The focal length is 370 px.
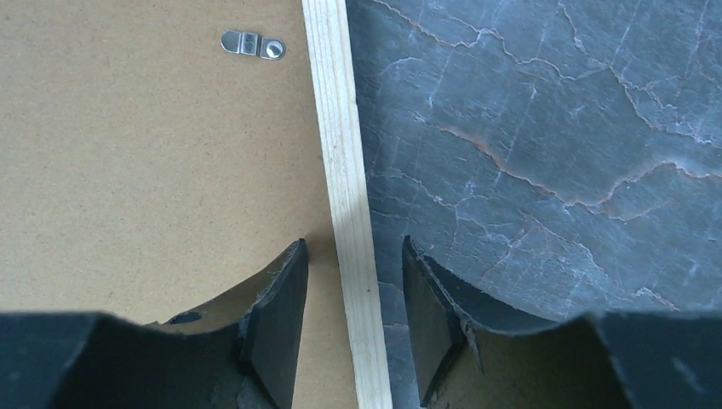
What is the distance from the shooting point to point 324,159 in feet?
0.470

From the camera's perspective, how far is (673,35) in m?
0.152

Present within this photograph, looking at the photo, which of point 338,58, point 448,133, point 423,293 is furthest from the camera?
point 448,133

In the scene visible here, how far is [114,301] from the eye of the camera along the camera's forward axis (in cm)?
15.6

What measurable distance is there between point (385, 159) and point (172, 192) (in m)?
0.088

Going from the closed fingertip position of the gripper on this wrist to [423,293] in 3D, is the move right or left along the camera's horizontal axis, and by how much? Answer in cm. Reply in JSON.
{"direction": "right", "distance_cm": 2.0}

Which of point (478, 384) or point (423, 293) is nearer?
point (478, 384)

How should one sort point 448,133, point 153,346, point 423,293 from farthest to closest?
point 448,133 → point 423,293 → point 153,346

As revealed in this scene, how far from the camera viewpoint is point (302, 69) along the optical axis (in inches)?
5.55

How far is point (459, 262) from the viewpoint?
0.553ft

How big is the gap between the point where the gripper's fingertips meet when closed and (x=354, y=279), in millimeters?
14

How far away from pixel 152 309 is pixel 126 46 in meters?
0.107

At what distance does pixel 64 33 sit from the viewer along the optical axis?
0.445 feet

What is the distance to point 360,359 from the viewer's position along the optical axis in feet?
0.527

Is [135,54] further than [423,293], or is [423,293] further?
[135,54]

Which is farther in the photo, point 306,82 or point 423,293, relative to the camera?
point 306,82

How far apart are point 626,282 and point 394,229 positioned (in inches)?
4.51

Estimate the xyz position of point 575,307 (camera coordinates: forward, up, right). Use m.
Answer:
(0.175, -0.049, 0.104)

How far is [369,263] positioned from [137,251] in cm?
9.7

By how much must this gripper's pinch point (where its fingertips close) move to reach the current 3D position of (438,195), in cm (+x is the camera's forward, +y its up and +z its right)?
(1.2, 2.1, 3.6)

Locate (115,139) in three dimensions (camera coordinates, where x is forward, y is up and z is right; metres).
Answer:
(0.143, 0.026, -0.095)

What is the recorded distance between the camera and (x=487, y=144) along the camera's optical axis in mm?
158

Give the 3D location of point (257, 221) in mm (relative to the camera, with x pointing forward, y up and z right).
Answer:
(151, -7, -42)

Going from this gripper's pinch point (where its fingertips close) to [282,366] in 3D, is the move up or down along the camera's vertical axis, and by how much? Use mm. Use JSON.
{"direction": "down", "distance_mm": 27}

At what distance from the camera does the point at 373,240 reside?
16.5cm

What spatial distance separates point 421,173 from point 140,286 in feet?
0.423
